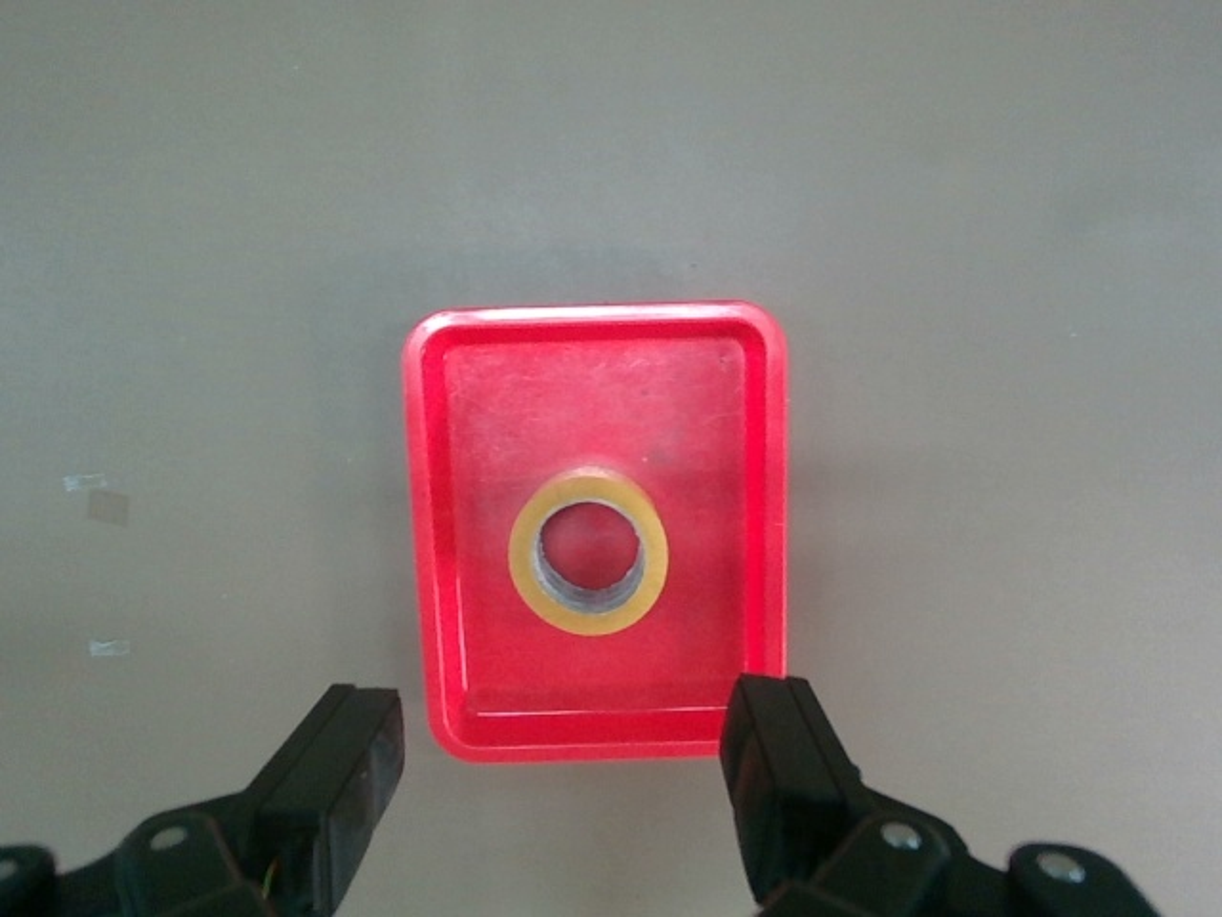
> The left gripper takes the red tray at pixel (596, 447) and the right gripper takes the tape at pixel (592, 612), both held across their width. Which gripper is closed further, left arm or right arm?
Right arm
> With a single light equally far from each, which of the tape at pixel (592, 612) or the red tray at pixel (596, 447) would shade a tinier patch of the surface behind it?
The tape
